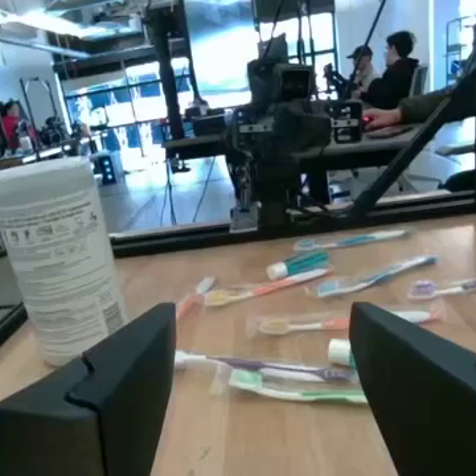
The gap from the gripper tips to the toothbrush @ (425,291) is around 44.0 centimeters.
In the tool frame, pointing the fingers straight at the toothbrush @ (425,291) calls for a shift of 22.1 centimeters right and 16.4 centimeters down.
